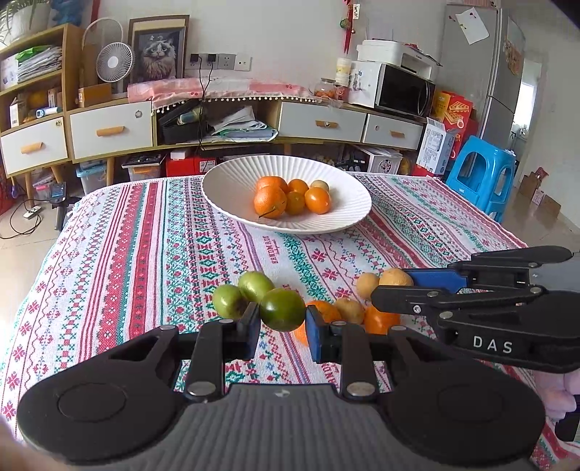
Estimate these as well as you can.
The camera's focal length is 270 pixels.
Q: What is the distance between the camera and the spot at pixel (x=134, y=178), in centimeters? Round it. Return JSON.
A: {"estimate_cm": 87}
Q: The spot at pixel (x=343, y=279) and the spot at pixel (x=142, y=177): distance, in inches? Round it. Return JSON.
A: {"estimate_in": 36}
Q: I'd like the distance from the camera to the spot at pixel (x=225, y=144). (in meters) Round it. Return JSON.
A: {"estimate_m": 0.91}
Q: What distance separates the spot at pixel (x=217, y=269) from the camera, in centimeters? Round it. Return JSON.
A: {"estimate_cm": 22}
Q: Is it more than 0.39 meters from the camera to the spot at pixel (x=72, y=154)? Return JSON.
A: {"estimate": true}
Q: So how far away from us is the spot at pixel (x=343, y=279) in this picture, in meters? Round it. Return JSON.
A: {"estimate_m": 0.22}
